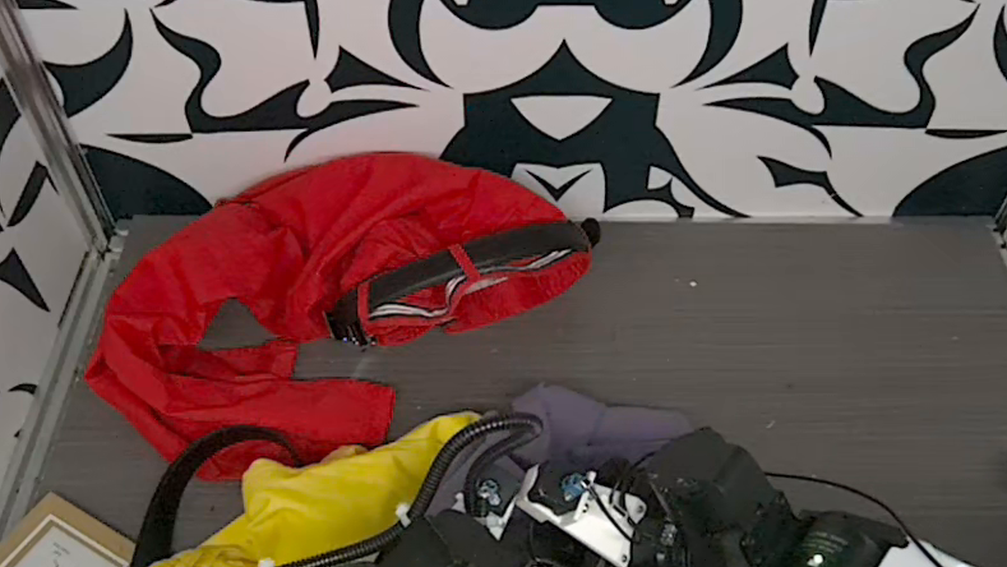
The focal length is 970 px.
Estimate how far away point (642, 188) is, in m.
1.231
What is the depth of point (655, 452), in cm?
64.6
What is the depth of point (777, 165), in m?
1.211
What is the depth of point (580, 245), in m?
1.089
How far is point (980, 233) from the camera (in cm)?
124.7
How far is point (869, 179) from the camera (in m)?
1.229
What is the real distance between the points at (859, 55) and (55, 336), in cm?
100.7
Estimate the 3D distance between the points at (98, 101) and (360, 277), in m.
0.389
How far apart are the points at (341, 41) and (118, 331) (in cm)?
39.3
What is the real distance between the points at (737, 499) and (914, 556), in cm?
10.6
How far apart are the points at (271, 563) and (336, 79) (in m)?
0.673
